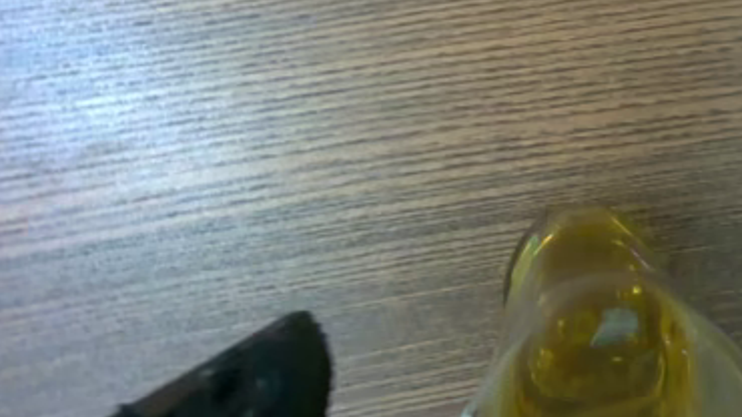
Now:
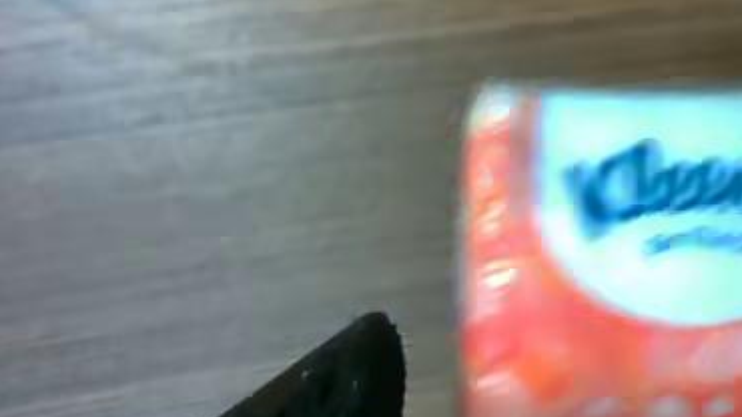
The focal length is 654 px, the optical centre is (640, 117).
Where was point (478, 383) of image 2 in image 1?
moved
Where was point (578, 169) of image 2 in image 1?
out of view
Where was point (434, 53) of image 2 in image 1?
[121, 252]
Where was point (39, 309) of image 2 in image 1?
out of view
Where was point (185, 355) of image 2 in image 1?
out of view
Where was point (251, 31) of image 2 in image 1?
out of view
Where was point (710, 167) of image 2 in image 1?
out of view
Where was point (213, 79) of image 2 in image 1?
out of view
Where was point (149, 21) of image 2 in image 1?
out of view
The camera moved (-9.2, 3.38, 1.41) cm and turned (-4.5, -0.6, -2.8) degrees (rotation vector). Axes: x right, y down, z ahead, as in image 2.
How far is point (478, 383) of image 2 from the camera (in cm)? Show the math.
In image 1: it moved, so can't triangulate
Estimated depth ~ 7.7 cm
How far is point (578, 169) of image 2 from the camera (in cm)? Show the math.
In image 1: out of view, so can't triangulate
Estimated depth ~ 8.3 cm
